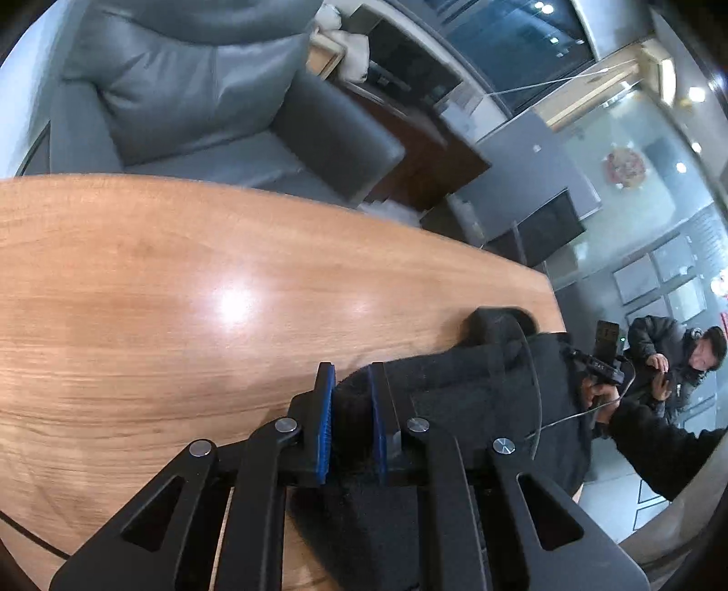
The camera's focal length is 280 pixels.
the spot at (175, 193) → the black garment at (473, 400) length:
241 mm
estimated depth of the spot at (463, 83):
1252 mm
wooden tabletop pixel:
(159, 291)
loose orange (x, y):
loose orange not found
